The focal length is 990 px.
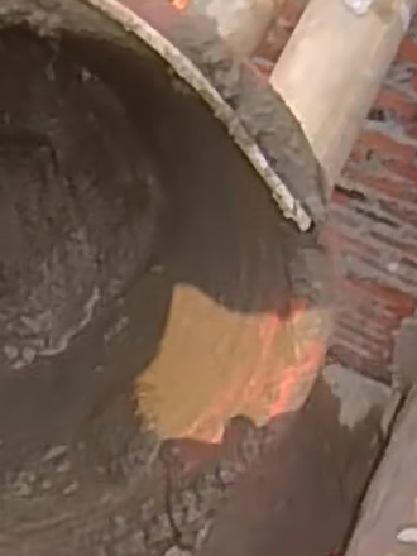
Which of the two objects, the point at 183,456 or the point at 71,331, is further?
the point at 71,331

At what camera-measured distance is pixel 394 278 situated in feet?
6.311

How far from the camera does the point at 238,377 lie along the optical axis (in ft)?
1.355

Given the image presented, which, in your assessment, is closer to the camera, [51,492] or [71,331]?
[51,492]

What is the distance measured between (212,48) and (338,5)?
0.275m

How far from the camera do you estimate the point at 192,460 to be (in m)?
0.420

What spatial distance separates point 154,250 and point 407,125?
104.7 centimetres

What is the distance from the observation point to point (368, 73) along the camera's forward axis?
0.566 meters

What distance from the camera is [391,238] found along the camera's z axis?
176.8 cm

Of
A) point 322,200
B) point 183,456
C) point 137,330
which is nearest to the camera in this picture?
point 322,200

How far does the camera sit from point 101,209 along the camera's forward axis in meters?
0.485

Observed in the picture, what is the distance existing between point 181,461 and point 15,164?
0.510 feet

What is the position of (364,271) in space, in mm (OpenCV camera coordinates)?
(311, -15, 1956)

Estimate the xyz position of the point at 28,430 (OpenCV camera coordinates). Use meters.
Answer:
(-0.082, 0.069, 0.459)

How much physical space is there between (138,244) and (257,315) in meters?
0.095

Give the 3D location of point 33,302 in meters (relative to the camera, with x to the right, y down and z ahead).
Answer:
(-0.085, 0.011, 0.483)

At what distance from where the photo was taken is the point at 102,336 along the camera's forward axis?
0.478m

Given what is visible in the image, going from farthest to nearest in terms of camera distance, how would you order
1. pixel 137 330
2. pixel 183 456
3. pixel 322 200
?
pixel 137 330 > pixel 183 456 > pixel 322 200

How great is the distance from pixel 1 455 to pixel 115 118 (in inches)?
6.35

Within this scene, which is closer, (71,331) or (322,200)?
(322,200)

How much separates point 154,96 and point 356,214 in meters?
1.341

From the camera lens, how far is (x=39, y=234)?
1.553 ft

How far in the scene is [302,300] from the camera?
14.97 inches
